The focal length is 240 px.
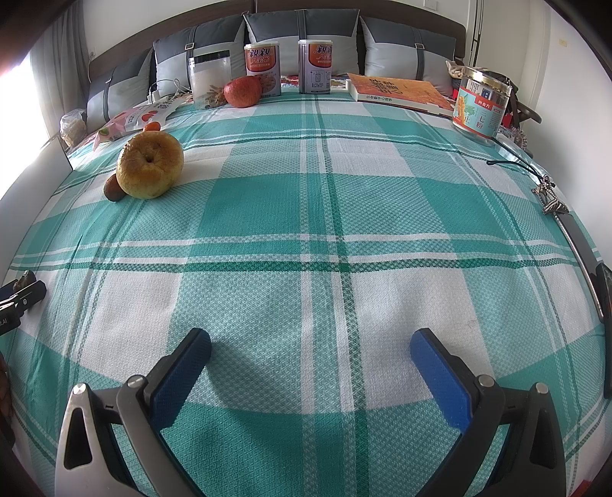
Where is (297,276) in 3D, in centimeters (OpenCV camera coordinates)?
(-0.7, 0.8, 12.9)

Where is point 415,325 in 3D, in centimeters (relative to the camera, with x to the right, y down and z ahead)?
(5.5, 3.2, 11.0)

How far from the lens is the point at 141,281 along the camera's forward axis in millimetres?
126

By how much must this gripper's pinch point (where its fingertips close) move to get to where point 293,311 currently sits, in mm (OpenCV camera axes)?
(-9, -12, -12)

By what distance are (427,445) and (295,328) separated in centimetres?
8.8

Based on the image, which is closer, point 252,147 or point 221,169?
point 221,169

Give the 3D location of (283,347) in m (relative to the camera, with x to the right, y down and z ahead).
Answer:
(-0.013, 0.040, 0.106)

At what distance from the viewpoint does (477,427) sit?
0.039 metres

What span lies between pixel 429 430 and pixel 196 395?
10.9 cm

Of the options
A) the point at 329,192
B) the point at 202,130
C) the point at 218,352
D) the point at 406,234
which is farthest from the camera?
the point at 202,130

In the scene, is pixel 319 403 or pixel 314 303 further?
pixel 314 303

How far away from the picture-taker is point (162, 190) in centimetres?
16.9

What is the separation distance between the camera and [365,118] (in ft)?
0.926

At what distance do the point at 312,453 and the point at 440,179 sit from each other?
0.232 metres

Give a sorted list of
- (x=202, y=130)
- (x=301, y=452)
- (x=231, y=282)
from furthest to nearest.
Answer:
(x=202, y=130) > (x=231, y=282) > (x=301, y=452)

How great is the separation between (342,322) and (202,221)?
0.393 feet

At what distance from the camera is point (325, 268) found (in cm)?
13.3

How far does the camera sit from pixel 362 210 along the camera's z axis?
0.161 metres

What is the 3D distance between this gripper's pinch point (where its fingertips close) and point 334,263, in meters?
0.038

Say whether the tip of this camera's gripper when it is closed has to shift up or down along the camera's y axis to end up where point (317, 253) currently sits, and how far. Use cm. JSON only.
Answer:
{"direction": "up", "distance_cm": 4.2}

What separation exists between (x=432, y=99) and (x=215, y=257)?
48.1 cm

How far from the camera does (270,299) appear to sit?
121 mm

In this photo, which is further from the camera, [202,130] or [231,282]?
[202,130]

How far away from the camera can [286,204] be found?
16.5 centimetres

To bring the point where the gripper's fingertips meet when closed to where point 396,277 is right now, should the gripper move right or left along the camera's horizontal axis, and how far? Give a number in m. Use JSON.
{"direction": "right", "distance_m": 0.048}

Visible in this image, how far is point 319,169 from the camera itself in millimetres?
193

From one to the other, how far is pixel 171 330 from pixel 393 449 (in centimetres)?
12.5
